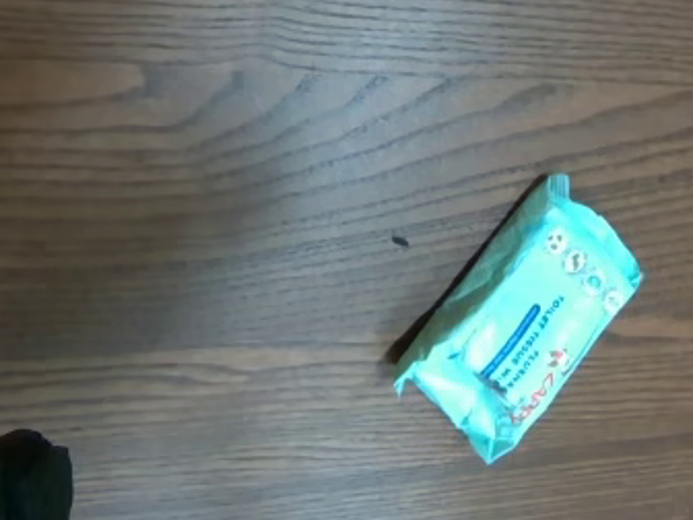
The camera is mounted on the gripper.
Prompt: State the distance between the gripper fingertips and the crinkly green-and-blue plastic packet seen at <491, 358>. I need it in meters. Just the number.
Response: 0.221

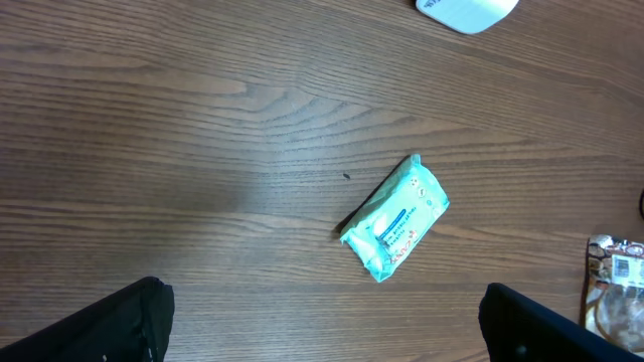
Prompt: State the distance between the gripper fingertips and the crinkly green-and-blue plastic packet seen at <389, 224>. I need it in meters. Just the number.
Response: 0.252

